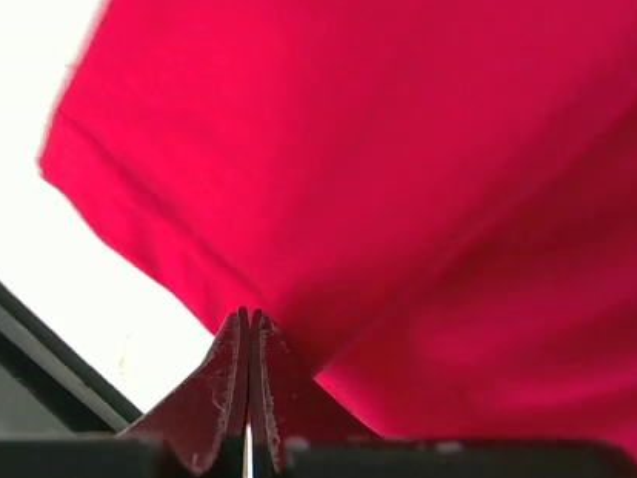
Q: How far from the camera would you say the spot at pixel <285, 326> is? In inches, please.
A: 6.5
Q: Can you tell me which is farther away, the spot at pixel <166, 278> or the spot at pixel <300, 28>?
A: spot at pixel <166, 278>
Q: Given 3 in, is the spot at pixel <620, 328> nearer the camera than that? True or false?
A: false
Q: Distance of the spot at pixel <211, 311> from the lens? In inches, please.
A: 6.8
Q: What distance is the spot at pixel <168, 254> from the camera at? In inches, please.
A: 6.7
